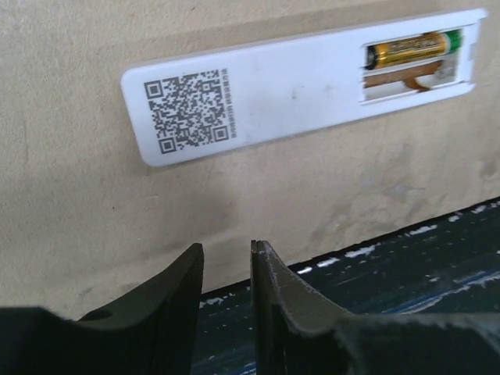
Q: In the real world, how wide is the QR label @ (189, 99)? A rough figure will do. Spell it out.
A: three centimetres
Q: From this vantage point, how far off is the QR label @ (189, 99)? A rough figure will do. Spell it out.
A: eleven centimetres
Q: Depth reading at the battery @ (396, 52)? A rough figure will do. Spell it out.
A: thirteen centimetres
